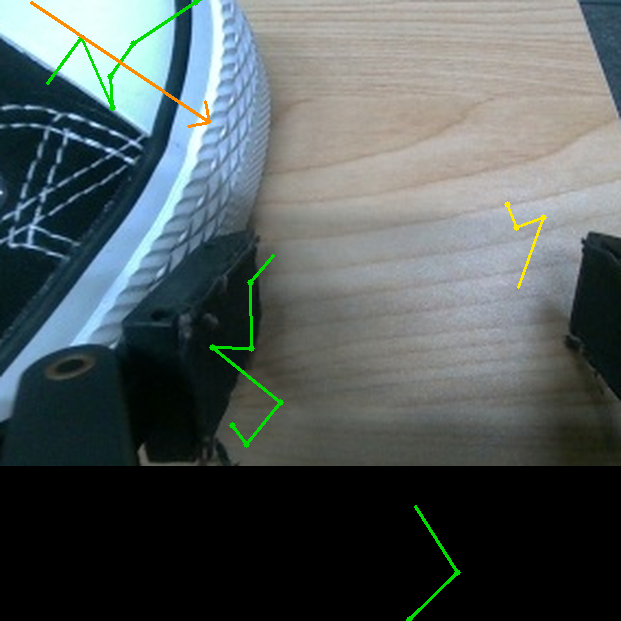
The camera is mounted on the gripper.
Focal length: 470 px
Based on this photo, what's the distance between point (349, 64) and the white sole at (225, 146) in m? around 0.063 m
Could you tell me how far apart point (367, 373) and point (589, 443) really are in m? around 0.048 m
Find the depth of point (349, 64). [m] around 0.148 m
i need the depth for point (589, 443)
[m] around 0.089 m
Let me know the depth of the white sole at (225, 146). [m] around 0.105 m
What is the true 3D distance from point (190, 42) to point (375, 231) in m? around 0.060 m
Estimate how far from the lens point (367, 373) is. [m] around 0.101 m
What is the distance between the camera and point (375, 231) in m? around 0.117 m
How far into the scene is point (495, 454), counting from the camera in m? around 0.090 m
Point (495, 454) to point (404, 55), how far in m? around 0.116 m
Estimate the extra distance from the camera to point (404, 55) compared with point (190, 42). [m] around 0.040 m
